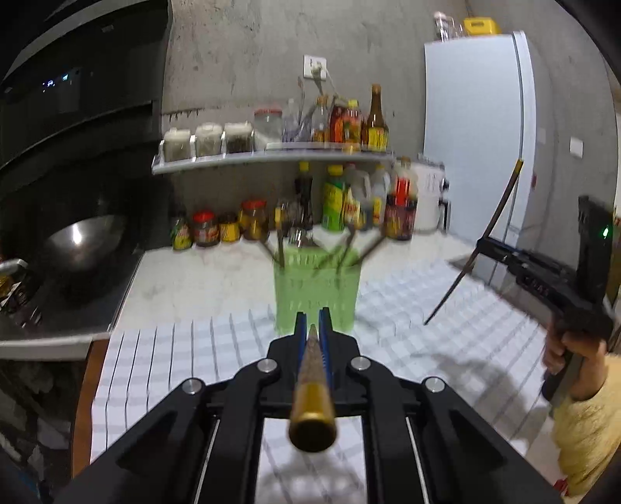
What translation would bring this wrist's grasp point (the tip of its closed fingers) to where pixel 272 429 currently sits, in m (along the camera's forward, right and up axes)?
(0.115, -0.047, -0.177)

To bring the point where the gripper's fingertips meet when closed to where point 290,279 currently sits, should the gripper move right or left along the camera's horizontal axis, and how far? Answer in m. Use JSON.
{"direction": "left", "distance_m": 0.028}

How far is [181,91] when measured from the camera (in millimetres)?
522

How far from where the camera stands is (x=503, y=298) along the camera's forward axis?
1.589ft

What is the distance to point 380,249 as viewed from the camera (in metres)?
0.735

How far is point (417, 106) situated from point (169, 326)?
1211mm

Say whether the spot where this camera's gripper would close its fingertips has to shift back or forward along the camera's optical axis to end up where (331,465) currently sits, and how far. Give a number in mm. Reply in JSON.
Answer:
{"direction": "forward", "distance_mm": 70}

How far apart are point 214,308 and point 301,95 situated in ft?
2.359

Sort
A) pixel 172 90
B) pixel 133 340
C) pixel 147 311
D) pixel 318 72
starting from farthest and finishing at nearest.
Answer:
pixel 318 72 > pixel 172 90 > pixel 147 311 > pixel 133 340

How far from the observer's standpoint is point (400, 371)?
328 mm

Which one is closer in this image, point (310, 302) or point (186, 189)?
point (310, 302)

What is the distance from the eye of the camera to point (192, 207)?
708 mm

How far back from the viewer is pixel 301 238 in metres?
0.751

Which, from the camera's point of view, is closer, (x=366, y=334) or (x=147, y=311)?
(x=366, y=334)

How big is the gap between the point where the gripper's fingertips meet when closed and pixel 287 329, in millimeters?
291

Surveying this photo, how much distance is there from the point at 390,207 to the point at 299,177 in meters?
0.328

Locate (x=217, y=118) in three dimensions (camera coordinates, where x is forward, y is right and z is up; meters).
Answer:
(0.614, -0.288, 0.449)

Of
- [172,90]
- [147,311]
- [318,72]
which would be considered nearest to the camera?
[147,311]

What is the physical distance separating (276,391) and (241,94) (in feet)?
2.663

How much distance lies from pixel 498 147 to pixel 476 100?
21.6 cm

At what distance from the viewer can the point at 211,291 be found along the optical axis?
1.703 ft

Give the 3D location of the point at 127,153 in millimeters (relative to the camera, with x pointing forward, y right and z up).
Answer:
(515, -553, 328)

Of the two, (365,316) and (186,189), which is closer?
(365,316)

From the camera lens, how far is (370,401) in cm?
6.3

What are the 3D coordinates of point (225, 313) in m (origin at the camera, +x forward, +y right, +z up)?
(0.455, -0.170, -0.104)

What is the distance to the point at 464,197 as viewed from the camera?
80.1 centimetres

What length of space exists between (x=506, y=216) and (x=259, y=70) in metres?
0.994
